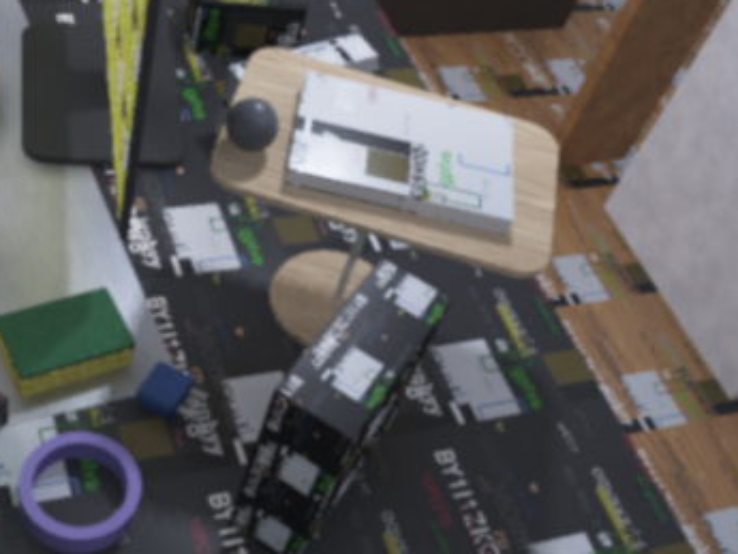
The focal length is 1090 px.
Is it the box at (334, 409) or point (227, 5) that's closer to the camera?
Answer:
box at (334, 409)
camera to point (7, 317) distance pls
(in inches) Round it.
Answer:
36
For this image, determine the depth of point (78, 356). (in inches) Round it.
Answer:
36
